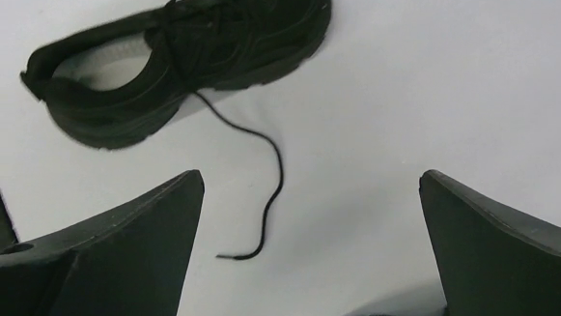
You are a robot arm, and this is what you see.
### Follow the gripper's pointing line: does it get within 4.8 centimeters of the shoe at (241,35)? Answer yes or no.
no

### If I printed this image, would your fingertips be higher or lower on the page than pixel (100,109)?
lower

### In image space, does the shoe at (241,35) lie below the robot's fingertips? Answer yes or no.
no

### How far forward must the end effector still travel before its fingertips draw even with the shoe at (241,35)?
approx. 18.6 centimeters

